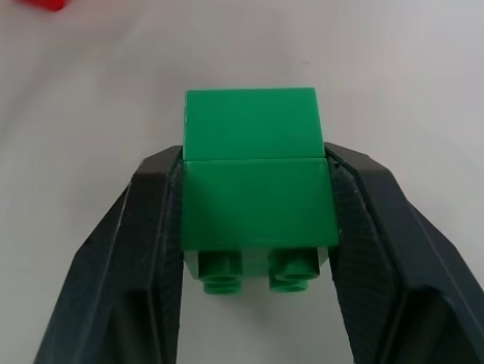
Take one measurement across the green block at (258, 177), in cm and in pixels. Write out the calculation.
Physical size: about 4.2 cm
Opposite edges: (257, 88), (261, 275)
Size in the image = sqrt((261 - 257)^2 + (275 - 88)^2) = 187 px
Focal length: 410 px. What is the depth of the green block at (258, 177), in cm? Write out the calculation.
Distance from the camera = focal length * physical size / size in the image = 410 * 4.2 / 187 = 9.2 cm
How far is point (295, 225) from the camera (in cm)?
8.1
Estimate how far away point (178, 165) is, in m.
0.085
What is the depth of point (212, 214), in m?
0.083
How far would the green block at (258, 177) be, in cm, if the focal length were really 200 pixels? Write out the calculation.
Distance from the camera = focal length * physical size / size in the image = 200 * 4.2 / 187 = 4.5 cm
